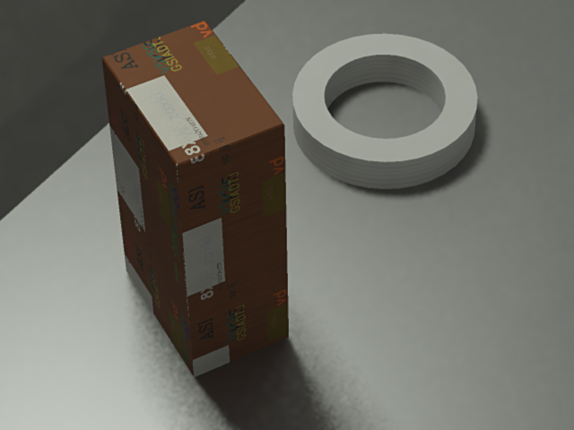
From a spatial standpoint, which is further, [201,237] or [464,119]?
[464,119]

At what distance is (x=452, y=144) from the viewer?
116.8 centimetres

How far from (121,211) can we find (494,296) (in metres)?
0.22

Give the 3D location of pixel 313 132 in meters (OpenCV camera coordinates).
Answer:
(0.016, -0.051, 1.173)

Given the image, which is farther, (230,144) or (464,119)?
(464,119)

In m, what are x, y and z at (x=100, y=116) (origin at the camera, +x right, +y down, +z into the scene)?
(-0.153, -0.081, 1.565)

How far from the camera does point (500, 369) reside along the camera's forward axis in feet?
3.54

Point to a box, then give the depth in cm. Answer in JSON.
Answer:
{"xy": [200, 194], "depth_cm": 97.3}

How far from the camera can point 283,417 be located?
1057 mm

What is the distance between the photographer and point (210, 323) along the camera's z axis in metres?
1.05

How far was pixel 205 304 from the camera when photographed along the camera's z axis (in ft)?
3.40

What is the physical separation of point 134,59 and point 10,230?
0.20 m

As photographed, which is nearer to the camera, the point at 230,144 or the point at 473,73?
the point at 230,144

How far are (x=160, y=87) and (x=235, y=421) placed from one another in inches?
7.72

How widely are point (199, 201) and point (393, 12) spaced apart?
353 millimetres

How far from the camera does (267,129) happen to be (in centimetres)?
96.5

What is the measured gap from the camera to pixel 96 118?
5.124 ft

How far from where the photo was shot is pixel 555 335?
1.09 meters
